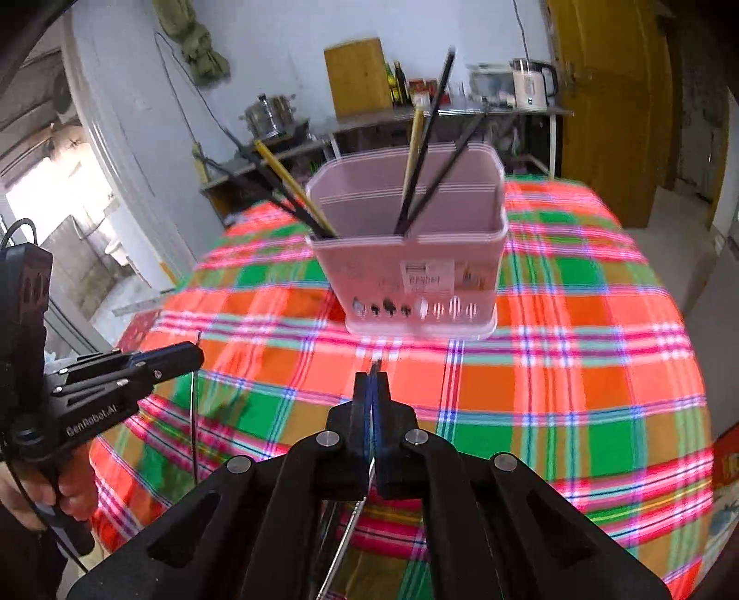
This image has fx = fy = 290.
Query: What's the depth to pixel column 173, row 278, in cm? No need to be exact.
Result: About 129 cm from the camera.
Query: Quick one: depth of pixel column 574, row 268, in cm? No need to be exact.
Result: Somewhere near 25 cm.
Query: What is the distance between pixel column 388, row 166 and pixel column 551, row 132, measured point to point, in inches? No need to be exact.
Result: Around 49 in.
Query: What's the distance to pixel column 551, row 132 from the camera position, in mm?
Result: Around 890 mm.
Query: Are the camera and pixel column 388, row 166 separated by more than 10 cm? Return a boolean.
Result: true
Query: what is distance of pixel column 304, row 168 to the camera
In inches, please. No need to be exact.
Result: It's roughly 47 in from the lens.
